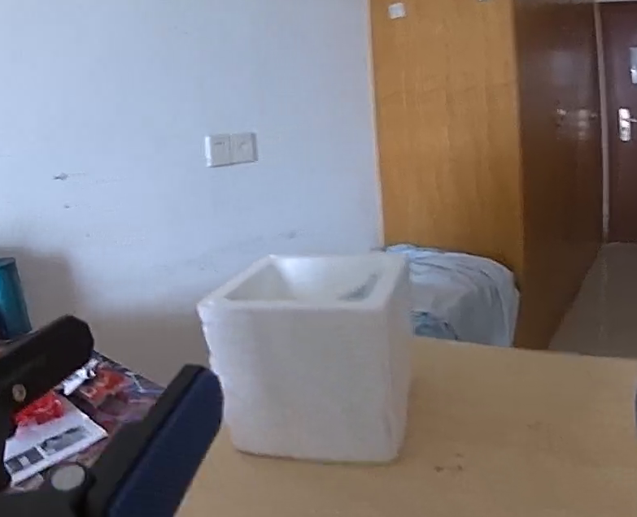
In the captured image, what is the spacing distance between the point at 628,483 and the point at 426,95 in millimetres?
1636

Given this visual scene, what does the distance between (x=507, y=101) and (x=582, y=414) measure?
1379 millimetres

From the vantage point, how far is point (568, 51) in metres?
2.23

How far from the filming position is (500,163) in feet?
5.38

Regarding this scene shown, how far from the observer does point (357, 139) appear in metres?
1.82

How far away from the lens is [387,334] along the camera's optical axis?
40.7cm

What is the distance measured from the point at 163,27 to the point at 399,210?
3.814ft

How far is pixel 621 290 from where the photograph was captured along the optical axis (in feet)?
8.62

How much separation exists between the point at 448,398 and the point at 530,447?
0.13 meters

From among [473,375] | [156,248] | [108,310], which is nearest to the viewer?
[473,375]

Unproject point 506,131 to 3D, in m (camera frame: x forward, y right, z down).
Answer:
(1.596, 0.640, -0.442)

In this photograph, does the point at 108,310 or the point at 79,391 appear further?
the point at 108,310

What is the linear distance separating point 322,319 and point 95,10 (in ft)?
3.30

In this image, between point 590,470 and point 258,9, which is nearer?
point 590,470

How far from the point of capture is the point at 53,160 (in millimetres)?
973

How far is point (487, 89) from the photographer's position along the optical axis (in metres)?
1.60

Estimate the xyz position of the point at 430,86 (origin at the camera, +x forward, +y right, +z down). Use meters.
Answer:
(1.728, 0.399, -0.635)

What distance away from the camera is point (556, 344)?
7.019 ft

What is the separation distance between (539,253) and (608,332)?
0.70 m

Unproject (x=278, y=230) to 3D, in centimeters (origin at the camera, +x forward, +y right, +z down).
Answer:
(155.4, -12.5, -8.6)

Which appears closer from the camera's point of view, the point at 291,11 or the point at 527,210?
the point at 291,11

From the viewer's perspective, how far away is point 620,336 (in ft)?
6.78

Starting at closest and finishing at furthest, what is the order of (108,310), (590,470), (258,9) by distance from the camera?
(590,470) < (108,310) < (258,9)
